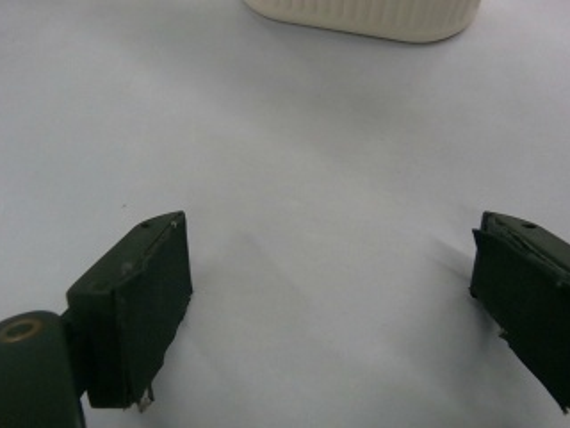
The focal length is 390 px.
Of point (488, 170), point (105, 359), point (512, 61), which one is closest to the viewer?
point (105, 359)

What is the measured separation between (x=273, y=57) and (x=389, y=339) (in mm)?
107

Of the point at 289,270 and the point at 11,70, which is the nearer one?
the point at 289,270

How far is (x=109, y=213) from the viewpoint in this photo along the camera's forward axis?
0.117 meters

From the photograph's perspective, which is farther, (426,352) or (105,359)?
(426,352)

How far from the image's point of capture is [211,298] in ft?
0.341

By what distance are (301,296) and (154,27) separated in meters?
0.124

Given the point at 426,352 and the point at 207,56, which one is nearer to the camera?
the point at 426,352

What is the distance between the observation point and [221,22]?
0.157 metres

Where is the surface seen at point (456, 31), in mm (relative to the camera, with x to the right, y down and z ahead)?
(65, -69, 143)

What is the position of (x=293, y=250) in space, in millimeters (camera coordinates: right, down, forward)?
(2, 10, 109)

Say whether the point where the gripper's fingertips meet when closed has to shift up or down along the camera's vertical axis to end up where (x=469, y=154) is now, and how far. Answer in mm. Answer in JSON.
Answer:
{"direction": "up", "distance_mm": 26}

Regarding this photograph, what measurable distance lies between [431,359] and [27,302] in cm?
10.7

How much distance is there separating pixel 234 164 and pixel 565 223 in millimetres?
101

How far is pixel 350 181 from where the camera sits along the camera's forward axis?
11.9cm

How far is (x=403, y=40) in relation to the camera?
0.144 m

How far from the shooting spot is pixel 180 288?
9.0 centimetres

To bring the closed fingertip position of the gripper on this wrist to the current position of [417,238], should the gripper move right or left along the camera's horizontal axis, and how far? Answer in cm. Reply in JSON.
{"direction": "right", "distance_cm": 2.5}

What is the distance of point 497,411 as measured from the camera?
89 millimetres

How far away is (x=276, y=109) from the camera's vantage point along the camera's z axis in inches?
5.27

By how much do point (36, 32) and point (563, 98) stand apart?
20.2 centimetres

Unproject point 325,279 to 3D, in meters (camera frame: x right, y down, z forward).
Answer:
(0.011, 0.018, 0.105)

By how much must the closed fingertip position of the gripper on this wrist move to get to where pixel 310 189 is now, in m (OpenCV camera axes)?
(-0.005, -0.014, 0.007)

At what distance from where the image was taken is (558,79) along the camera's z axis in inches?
5.37

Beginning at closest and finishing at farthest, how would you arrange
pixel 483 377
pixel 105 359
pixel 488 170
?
pixel 105 359, pixel 483 377, pixel 488 170

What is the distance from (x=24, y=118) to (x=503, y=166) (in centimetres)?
16.1

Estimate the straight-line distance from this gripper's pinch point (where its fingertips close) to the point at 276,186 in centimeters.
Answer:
2.3
